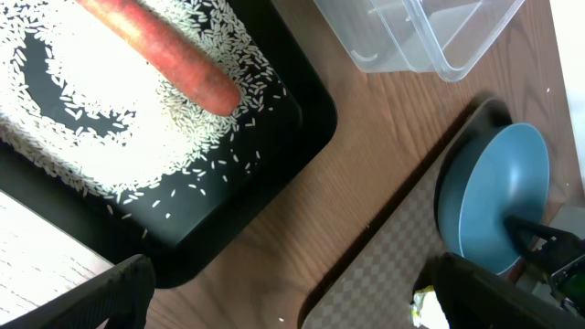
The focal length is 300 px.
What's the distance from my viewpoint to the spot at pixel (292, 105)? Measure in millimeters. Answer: 258 mm
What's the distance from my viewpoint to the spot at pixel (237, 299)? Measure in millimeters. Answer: 270 mm
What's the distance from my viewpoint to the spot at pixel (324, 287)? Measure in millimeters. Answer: 318 mm
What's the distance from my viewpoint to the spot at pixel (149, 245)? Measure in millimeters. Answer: 223 mm
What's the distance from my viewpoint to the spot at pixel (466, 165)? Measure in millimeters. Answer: 348 mm
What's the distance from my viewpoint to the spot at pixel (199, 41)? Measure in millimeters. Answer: 213 mm
